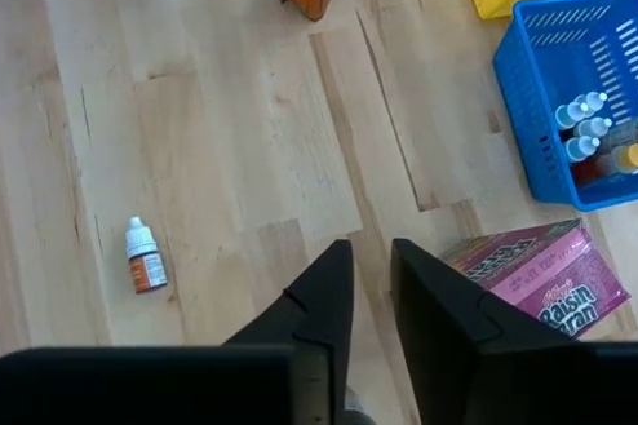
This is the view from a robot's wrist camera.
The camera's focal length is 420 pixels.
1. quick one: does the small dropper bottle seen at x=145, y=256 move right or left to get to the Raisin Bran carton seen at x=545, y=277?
right
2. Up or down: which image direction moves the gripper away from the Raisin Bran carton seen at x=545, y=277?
up
